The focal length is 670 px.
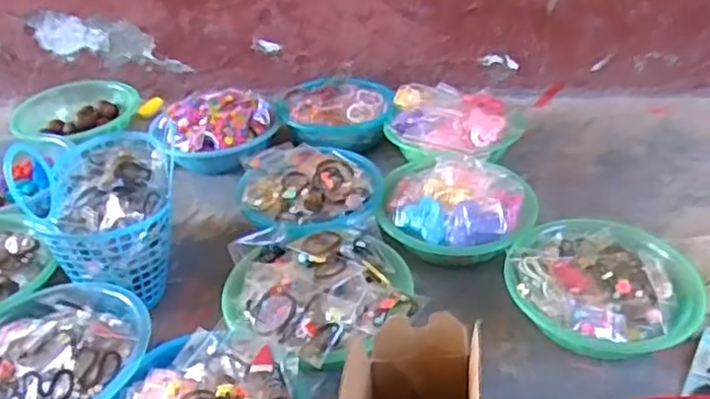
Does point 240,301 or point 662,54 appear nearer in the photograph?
point 240,301

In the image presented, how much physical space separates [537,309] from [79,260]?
1.948 ft

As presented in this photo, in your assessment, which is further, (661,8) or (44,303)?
(661,8)

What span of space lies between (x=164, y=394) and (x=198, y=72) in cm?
84.3

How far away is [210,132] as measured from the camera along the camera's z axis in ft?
3.84

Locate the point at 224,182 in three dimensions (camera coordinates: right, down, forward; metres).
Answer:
(-0.229, -0.029, 1.173)

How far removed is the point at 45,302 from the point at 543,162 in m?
0.84

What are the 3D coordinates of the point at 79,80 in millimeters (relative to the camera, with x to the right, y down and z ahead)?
(-582, -252, 1414)

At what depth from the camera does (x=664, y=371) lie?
0.82m

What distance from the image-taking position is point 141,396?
0.73 metres

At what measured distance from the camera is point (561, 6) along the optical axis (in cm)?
132.1

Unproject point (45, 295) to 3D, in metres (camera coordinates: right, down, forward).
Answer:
(-0.397, 0.123, 0.865)

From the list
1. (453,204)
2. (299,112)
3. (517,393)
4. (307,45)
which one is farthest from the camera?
(307,45)

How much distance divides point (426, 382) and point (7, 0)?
113.8cm

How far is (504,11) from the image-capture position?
4.341ft

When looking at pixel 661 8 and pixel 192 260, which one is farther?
pixel 661 8

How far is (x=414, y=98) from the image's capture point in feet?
4.02

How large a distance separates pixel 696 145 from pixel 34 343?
115.7 cm

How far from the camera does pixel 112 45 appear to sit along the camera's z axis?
1394 mm

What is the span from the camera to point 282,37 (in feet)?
4.49

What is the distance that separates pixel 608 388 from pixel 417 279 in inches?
11.41

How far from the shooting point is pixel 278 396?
2.366 ft

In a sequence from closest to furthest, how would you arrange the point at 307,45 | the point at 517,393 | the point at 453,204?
1. the point at 517,393
2. the point at 453,204
3. the point at 307,45
